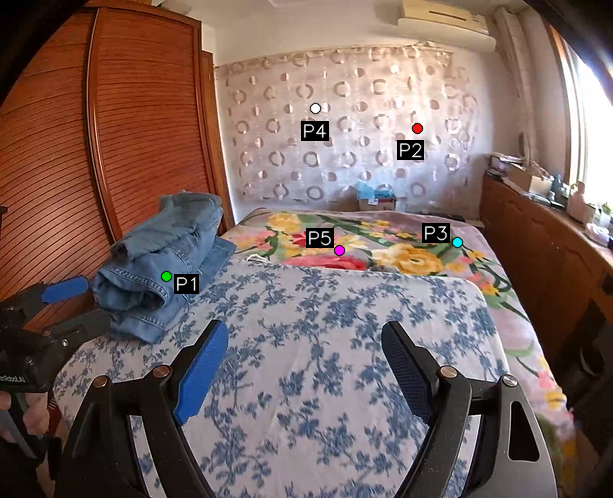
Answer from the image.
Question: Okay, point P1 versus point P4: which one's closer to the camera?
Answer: Point P1.

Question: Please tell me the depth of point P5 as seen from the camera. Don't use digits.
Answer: One thousand seventy-four millimetres.

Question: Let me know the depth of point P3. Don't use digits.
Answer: One thousand forty millimetres.

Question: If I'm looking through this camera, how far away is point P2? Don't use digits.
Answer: One thousand five hundred eighty-eight millimetres.

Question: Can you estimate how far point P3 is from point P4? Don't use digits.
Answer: One thousand five hundred seventy-three millimetres.

